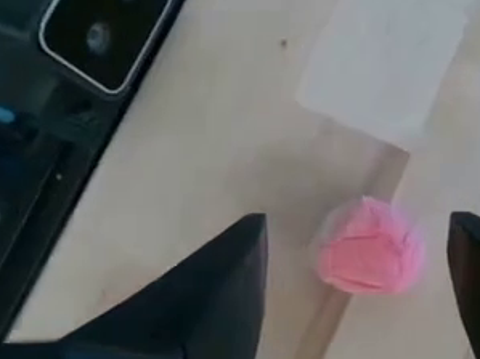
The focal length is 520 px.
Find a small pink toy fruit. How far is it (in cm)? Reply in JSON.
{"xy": [370, 246], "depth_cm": 14.5}
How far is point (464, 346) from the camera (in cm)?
14.9
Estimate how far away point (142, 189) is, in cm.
16.7
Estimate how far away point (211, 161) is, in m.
0.167
